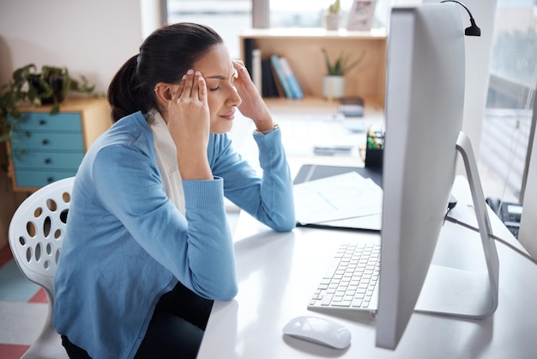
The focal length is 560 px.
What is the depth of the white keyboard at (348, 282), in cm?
107.9
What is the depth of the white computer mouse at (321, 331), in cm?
90.2
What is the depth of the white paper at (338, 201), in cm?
153.4
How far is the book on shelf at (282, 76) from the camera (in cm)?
308.4
